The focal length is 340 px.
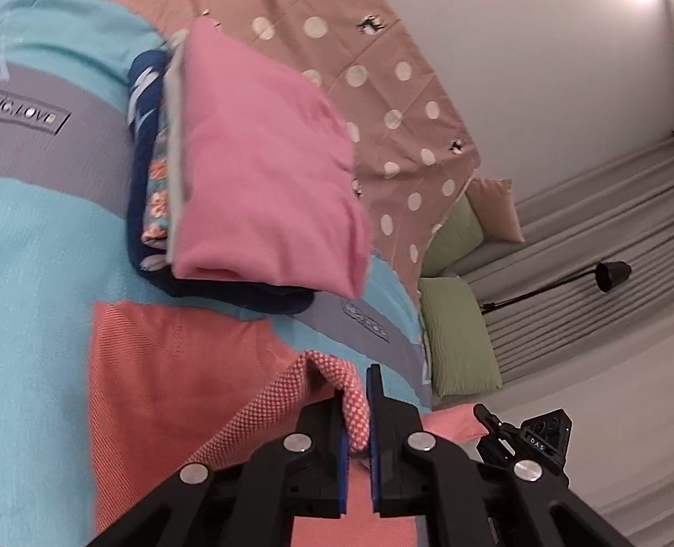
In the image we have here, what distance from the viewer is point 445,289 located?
1.449m

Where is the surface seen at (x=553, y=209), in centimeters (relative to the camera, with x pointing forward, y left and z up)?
(150.0, -111.3, 34.8)

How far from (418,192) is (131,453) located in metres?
1.189

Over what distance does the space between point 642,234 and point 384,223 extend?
127.4 cm

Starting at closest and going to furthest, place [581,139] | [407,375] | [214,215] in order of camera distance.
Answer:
[214,215] < [407,375] < [581,139]

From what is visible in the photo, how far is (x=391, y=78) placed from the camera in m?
0.963

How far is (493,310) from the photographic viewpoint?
147.2 cm

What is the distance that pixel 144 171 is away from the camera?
0.780ft

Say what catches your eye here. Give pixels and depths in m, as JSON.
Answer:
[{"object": "coral orange garment", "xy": [170, 361], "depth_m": 0.216}, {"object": "brown polka-dot quilt", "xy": [365, 66], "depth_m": 0.901}, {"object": "black lamp", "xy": [609, 275], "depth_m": 1.034}]

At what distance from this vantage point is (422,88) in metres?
1.039

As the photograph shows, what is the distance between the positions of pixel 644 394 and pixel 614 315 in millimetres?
373

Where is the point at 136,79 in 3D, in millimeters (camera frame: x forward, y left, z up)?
(292, 230, 220)

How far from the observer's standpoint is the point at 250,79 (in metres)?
0.228

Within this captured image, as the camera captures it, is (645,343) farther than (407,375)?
Yes

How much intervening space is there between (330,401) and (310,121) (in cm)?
26.9

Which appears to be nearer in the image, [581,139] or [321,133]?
[321,133]

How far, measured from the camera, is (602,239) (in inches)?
49.67

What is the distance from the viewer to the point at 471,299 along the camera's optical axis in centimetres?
144.0
